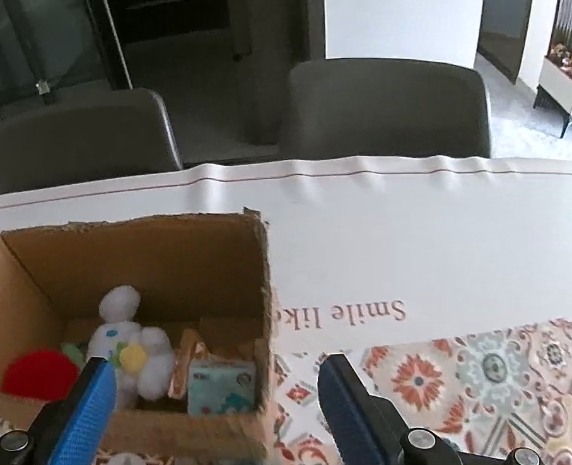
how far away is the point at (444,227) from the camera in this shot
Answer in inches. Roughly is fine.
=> 19 inches or so.
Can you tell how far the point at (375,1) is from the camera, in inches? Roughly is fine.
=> Approximately 44 inches.
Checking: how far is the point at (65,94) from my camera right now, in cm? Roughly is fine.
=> 133 centimeters.
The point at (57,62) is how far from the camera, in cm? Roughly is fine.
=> The camera is 122 centimeters from the point at (57,62).
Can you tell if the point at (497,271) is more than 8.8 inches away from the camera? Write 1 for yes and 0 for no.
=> 1
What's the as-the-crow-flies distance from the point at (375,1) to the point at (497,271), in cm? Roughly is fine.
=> It's about 106 centimeters.
